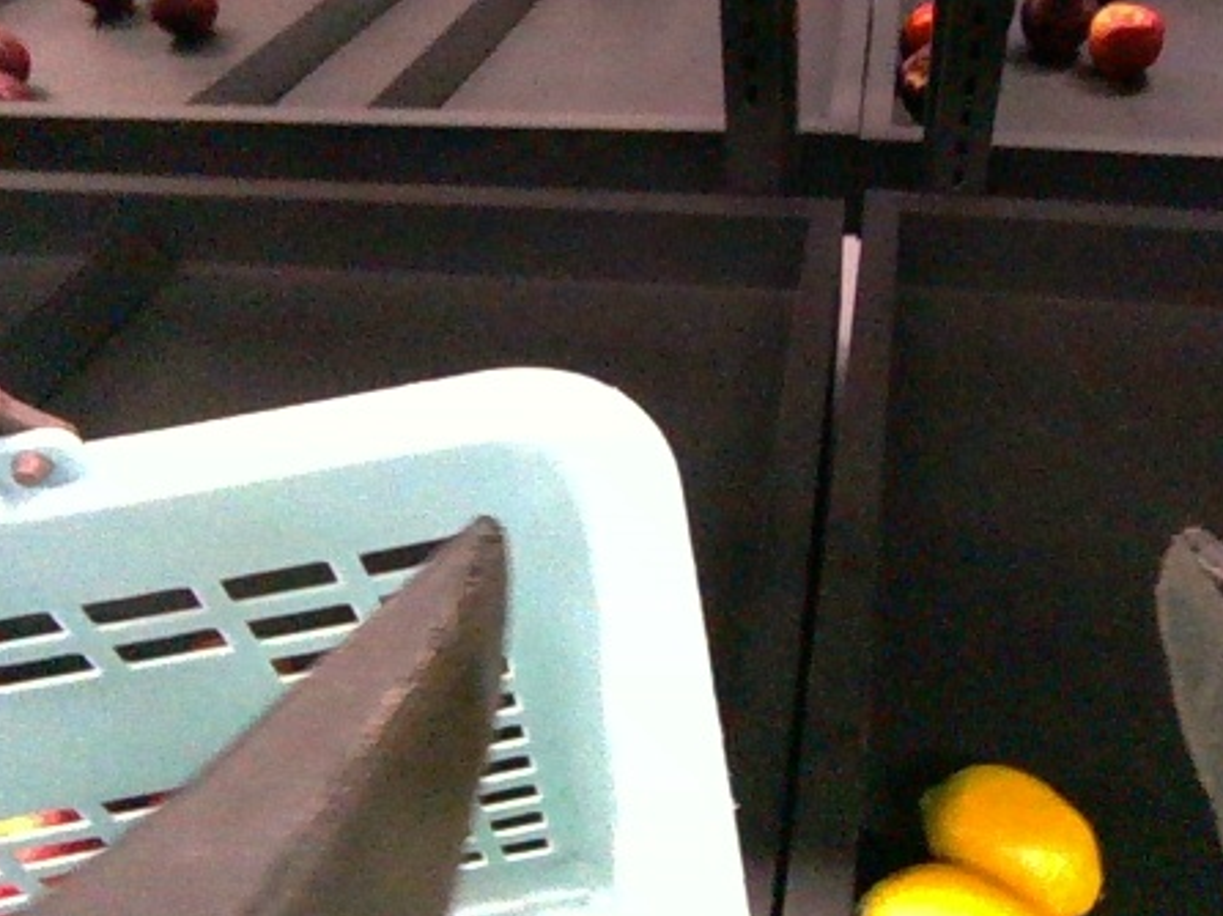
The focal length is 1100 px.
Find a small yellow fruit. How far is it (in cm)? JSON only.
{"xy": [996, 824], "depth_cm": 47.6}
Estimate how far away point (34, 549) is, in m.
0.228
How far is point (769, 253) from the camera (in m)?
0.844
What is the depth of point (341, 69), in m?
1.210
